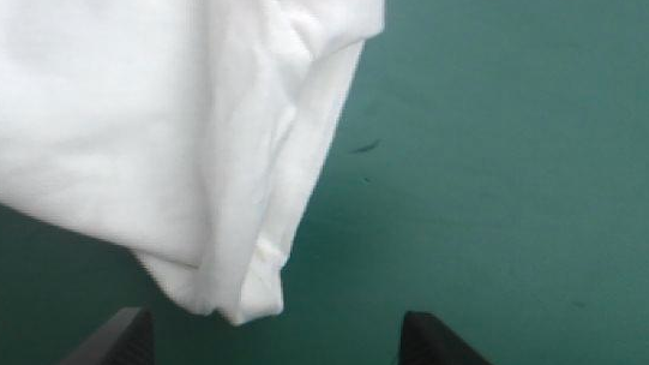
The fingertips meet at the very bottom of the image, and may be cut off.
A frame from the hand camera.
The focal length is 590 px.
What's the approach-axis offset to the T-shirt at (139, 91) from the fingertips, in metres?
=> 0.058 m
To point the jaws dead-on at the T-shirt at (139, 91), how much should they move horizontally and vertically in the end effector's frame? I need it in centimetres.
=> left 3.7 cm; up 4.3 cm
